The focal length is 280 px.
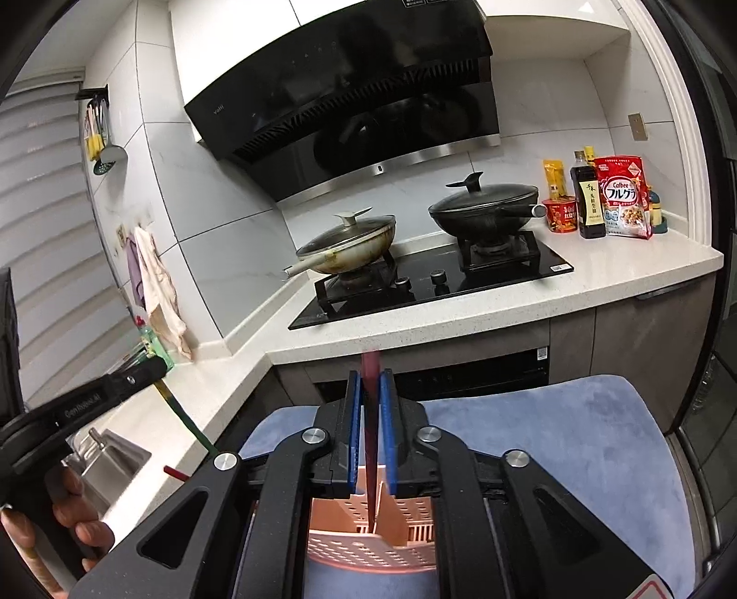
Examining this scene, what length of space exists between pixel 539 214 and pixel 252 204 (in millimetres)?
943

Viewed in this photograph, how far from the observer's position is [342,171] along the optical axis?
0.938 m

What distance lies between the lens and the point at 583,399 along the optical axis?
0.321 metres

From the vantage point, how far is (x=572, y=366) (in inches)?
21.45

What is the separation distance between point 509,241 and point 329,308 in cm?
54.9

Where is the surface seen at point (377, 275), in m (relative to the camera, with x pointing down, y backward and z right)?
(-0.104, -0.860, 0.020)

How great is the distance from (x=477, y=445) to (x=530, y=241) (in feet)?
1.841

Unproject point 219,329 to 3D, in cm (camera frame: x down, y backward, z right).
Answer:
(5.4, -72.5, -42.7)

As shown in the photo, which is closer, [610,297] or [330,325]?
[610,297]

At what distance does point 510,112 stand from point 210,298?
1179 mm

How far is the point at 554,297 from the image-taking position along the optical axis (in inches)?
18.92

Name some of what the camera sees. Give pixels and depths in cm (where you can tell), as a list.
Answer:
- dark red chopstick (370, 443)
- green chopstick (184, 419)
- blue mat (576, 443): 27.0 cm

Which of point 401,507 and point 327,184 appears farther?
point 327,184

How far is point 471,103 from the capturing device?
0.678 metres

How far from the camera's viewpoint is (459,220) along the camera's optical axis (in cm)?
66.5

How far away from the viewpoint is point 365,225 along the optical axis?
31.13 inches

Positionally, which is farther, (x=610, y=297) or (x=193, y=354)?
(x=193, y=354)

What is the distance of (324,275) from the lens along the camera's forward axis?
1.200 m
